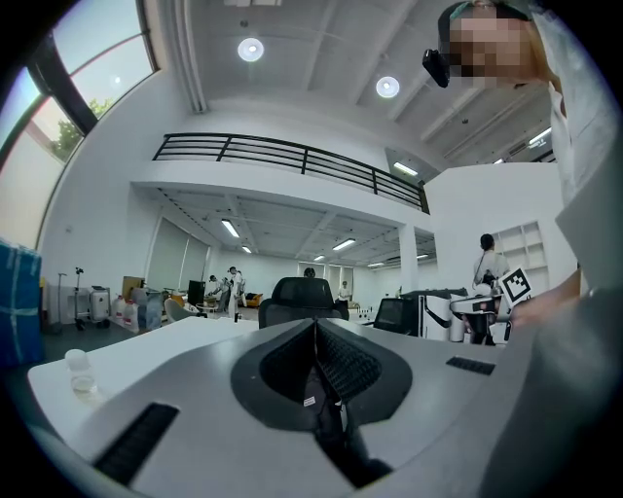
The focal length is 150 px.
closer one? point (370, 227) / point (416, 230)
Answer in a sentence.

Of point (370, 227) and point (416, 230), the camera is closer to point (416, 230).

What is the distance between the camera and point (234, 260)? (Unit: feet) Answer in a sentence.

Measured from the camera, point (234, 260) is 18.2 feet away.

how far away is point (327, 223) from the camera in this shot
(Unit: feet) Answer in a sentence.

Seen from the camera, point (327, 223) lies at a depth of 10.3 feet.

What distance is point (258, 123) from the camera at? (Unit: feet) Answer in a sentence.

Point (258, 123) lies at roughly 8.2 feet from the camera.

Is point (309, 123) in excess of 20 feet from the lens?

no

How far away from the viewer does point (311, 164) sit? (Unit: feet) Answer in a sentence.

Measured from the camera, point (311, 164) is 8.4 feet away.

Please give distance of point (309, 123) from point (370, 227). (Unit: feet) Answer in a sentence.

A string stretched from point (309, 123) to point (370, 227) would measure 9.7 feet.

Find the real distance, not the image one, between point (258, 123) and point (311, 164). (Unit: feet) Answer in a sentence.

Taking depth into account, point (258, 123) and point (311, 164) are 5.3 feet apart.

